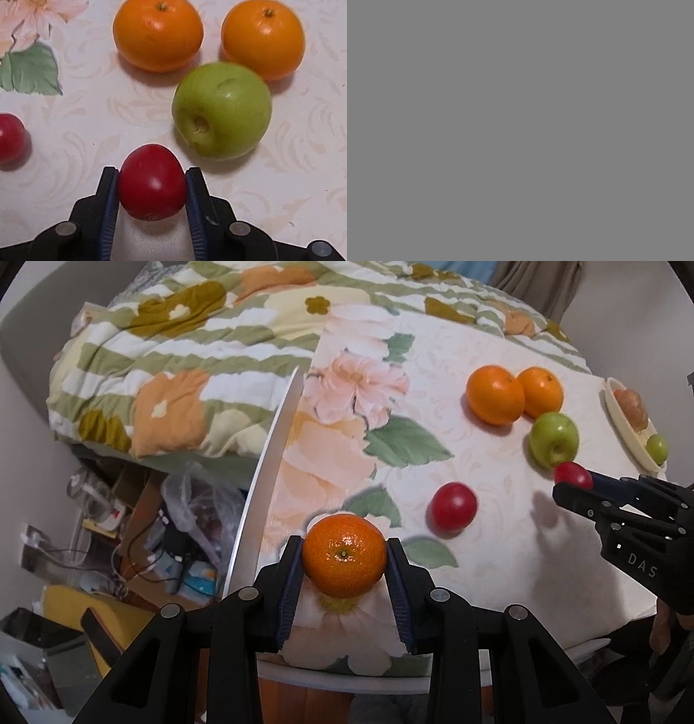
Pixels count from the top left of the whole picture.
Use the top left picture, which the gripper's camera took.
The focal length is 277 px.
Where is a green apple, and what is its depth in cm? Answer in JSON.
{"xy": [221, 110], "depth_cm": 12.6}
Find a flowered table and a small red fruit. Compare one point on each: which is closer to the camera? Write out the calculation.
Flowered table: pixel (329, 142), depth ≈ 15.9 cm
Small red fruit: pixel (153, 188), depth ≈ 10.7 cm
Depths: 10.7 < 15.9
Answer: small red fruit
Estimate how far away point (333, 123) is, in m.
0.166
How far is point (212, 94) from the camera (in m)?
0.128
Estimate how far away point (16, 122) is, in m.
0.154
